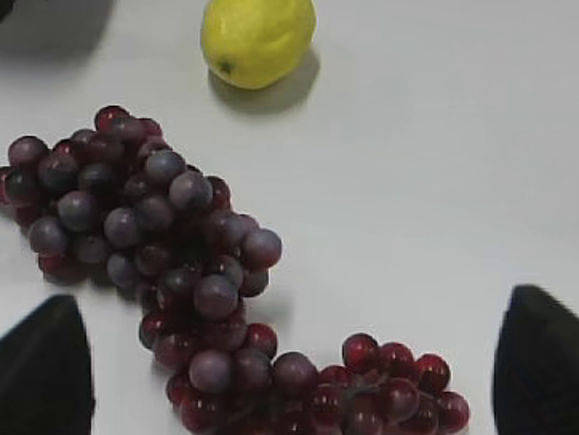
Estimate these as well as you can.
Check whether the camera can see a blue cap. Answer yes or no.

no

Find a lemon. Give the pixel, then the depth in cm.

(258, 27), 40.0 centimeters

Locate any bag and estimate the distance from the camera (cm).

not in the image

Where in the image can you see any grapes?

(194, 271)

